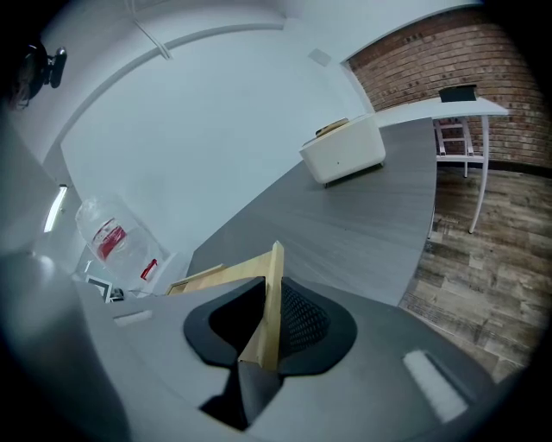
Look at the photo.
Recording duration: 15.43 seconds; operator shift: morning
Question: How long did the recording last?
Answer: The recording lasted 15.43 seconds.

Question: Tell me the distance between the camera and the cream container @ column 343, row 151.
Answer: Around 10.6in

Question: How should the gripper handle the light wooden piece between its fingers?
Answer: Hold it firmly and move it slowly so that it doesn't slip or knock into anything.

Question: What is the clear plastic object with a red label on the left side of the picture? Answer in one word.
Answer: Bottle

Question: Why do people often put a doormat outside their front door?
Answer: They use it to wipe dirt off their shoes before going inside.

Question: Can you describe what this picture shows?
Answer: A gripper holds a light wooden piece near a grey table with a cream box on it, in a room with white walls and a brick wall.

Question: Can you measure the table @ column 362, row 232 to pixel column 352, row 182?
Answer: Around 6.8in

